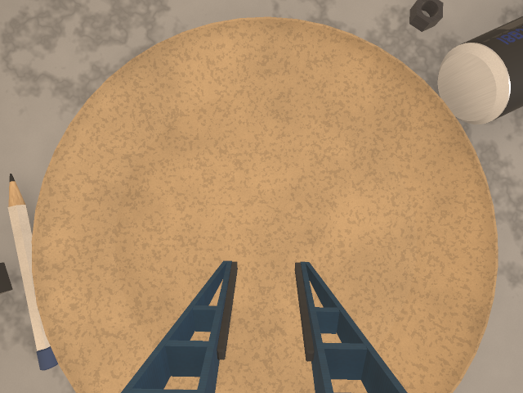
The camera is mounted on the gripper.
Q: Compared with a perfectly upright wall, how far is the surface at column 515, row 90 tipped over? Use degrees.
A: 54
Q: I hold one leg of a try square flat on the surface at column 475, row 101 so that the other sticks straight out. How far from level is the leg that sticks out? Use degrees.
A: 0
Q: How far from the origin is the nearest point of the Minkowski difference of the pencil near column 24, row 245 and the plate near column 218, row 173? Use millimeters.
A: 19
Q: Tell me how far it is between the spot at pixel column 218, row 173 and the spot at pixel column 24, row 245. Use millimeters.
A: 133
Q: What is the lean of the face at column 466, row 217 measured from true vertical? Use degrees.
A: 53
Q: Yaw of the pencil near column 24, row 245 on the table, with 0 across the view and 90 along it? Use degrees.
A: 75
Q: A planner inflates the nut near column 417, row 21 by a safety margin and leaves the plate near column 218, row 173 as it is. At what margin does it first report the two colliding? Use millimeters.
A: 53
